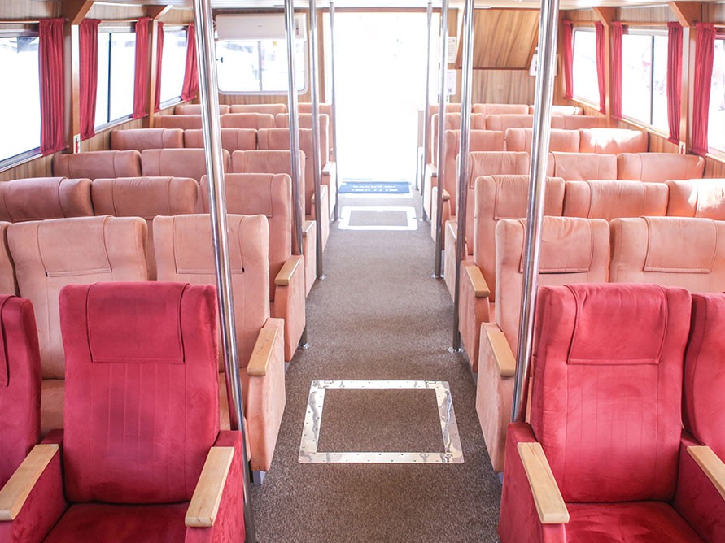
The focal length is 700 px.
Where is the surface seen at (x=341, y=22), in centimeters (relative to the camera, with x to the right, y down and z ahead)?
(-30, -358, 1014)

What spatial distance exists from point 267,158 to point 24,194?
1.60 metres

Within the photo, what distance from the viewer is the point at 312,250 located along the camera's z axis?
17.0 ft

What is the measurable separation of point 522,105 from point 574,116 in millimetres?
1698

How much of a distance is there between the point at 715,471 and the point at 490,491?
110cm

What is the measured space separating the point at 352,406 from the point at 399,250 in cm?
288

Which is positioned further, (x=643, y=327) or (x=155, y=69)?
(x=155, y=69)

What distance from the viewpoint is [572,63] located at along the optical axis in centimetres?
936

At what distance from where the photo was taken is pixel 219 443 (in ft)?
7.57

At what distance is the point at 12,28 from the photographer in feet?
16.3

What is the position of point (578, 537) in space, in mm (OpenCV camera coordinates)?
(664, 818, 2139)

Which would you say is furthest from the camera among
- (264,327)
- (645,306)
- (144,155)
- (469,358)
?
(144,155)

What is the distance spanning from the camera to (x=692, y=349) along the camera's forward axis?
2.26 m

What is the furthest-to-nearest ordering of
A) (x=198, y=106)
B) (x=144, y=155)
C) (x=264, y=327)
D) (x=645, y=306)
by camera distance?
(x=198, y=106)
(x=144, y=155)
(x=264, y=327)
(x=645, y=306)

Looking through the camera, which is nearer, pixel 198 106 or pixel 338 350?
pixel 338 350

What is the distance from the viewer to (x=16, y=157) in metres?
5.10

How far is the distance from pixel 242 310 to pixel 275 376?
14.0 inches

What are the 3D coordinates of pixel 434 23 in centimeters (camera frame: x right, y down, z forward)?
(94, -325, 925)

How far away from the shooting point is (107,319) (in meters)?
2.26

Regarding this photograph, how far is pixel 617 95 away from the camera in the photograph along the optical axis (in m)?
7.52

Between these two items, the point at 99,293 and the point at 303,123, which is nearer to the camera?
the point at 99,293

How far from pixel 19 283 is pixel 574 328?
2378 millimetres

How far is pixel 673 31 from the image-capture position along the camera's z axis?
5.72 metres
